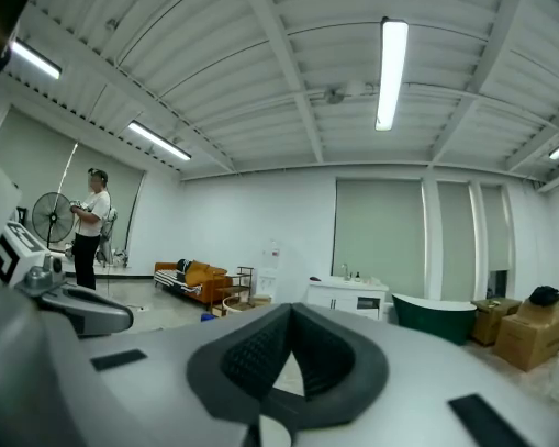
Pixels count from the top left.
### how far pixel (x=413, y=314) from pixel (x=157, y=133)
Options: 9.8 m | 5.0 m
5.0 m

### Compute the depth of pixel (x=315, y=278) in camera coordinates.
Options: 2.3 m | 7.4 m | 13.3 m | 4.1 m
2.3 m

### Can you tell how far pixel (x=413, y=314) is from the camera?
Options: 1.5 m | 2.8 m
1.5 m

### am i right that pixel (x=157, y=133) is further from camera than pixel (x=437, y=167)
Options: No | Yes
Yes

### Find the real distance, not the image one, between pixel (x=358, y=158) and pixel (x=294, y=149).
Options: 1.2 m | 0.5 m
1.2 m

